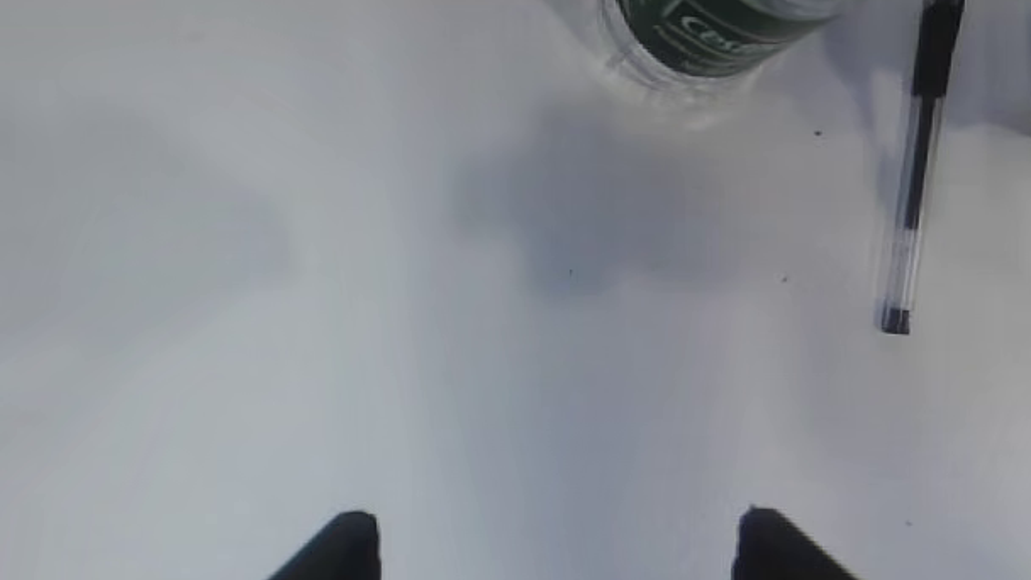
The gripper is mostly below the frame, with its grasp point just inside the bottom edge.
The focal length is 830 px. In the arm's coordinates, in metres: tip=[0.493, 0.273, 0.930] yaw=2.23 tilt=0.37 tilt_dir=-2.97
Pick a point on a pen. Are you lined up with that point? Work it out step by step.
Pen: at (943, 0)
Where the gripper would land: (464, 426)
Error right in the picture ~ 0.164 m
Error up in the picture ~ 0.148 m
Picture right, in the arm's axes = (cos(yaw), sin(yaw)) = (cos(2.23), sin(2.23)) = (-0.612, 0.790)
Picture up, in the arm's axes = (-sin(yaw), cos(yaw)) = (-0.790, -0.612)
Move = error right * picture right + error up * picture up = 0.164 * (-0.612, 0.790) + 0.148 * (-0.790, -0.612) = (-0.217, 0.039) m
Goal = tip + move = (0.493, 0.273) + (-0.217, 0.039) = (0.276, 0.312) m
Distance to move = sqrt((-0.217)**2 + 0.039**2) = 0.220 m
Lined up (within 0.02 m)? 0.220 >= 0.02, so no
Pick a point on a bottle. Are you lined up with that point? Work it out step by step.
Bottle: at (684, 34)
Where the gripper would land: (464, 426)
Error right in the picture ~ 0.053 m
Error up in the picture ~ 0.113 m
Picture right, in the arm's axes = (cos(yaw), sin(yaw)) = (cos(2.23), sin(2.23)) = (-0.612, 0.790)
Picture up, in the arm's axes = (-sin(yaw), cos(yaw)) = (-0.790, -0.612)
Move = error right * picture right + error up * picture up = 0.053 * (-0.612, 0.790) + 0.113 * (-0.790, -0.612) = (-0.122, -0.027) m
Goal = tip + move = (0.493, 0.273) + (-0.122, -0.027) = (0.371, 0.246) m
Distance to move = sqrt((-0.122)**2 + (-0.027)**2) = 0.125 m
Lined up (within 0.02 m)? 0.125 >= 0.02, so no
